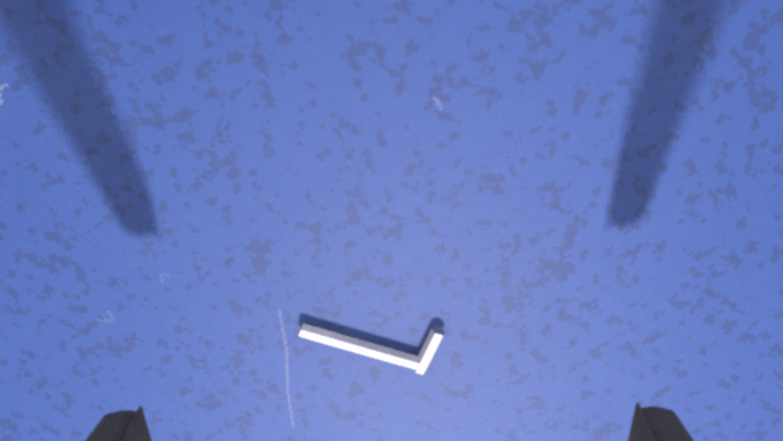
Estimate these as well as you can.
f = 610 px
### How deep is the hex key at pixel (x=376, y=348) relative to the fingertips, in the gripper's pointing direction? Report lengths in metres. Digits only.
0.031

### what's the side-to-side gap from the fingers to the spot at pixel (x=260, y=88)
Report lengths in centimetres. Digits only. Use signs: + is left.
+2.7

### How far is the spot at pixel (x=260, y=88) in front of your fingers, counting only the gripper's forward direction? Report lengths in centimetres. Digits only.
3.4

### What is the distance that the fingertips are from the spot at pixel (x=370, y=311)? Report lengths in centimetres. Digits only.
3.4

